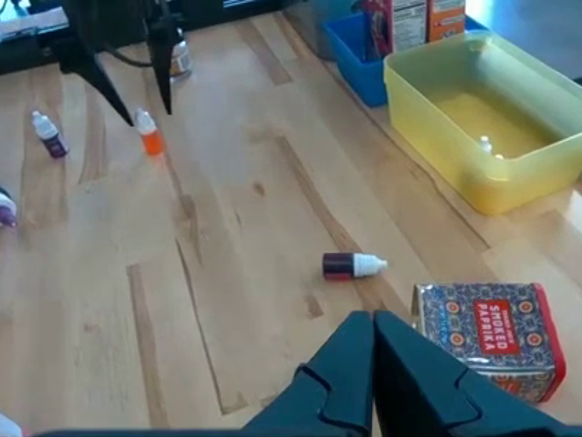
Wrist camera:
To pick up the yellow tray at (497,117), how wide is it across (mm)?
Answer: roughly 208 mm
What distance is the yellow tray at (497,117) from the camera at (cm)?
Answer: About 48.3 cm from the camera.
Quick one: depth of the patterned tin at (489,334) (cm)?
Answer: Around 27.6 cm.
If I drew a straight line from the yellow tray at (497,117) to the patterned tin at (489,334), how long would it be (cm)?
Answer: They're about 29.3 cm apart.
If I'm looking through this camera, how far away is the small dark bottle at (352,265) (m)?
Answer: About 0.352 m.
